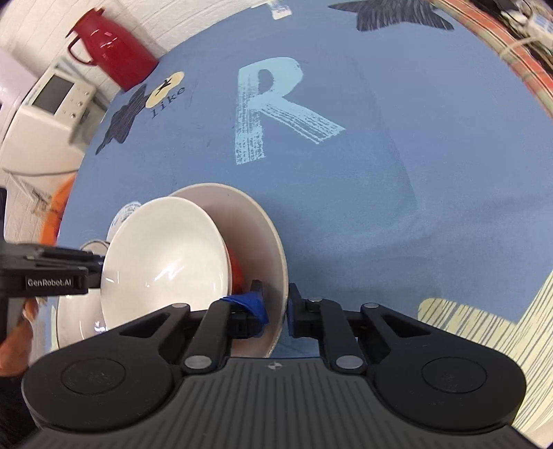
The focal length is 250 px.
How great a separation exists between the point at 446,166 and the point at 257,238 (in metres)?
0.160

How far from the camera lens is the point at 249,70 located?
0.335 meters

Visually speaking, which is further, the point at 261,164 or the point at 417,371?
the point at 261,164

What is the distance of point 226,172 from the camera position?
26.4 cm

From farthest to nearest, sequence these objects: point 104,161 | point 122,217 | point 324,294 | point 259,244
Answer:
point 104,161 → point 122,217 → point 324,294 → point 259,244

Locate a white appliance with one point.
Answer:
[52, 100]

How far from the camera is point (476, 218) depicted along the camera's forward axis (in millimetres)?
148

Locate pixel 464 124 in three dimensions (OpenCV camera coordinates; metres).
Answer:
(0.171, -0.091, 0.175)

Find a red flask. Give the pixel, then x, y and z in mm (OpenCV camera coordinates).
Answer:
[114,45], at (-428, -476, 457)

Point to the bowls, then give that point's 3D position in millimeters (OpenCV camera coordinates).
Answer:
(166, 256), at (-75, 22, 165)

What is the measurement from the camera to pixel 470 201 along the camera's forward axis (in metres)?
0.154

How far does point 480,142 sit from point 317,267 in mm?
181

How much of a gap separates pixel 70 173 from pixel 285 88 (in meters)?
0.853

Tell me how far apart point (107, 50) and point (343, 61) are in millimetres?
624

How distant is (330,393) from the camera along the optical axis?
4.6 cm

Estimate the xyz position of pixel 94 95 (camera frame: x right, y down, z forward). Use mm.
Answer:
(-641, -454, 657)

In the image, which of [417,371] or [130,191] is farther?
[130,191]

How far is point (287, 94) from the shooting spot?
27.6 centimetres

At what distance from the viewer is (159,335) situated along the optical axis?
0.065 m

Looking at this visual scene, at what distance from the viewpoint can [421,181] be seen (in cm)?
17.7
